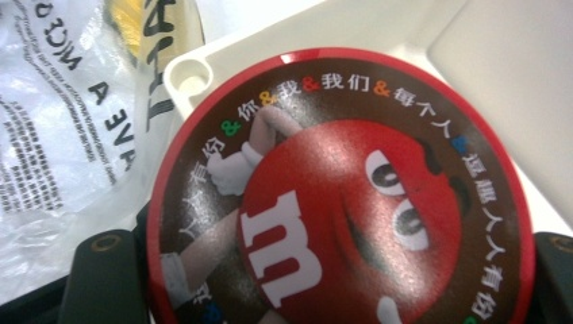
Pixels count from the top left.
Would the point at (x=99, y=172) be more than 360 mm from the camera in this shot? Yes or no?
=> no
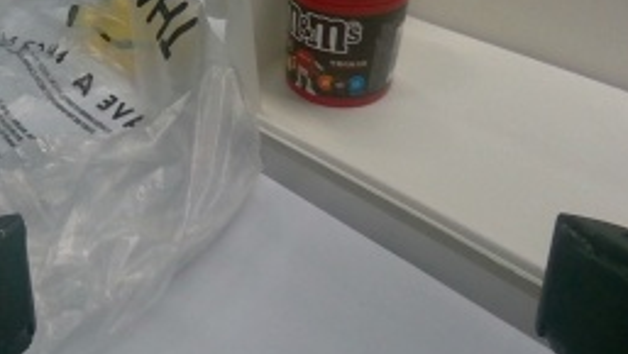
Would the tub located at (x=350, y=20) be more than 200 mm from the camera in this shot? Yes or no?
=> yes
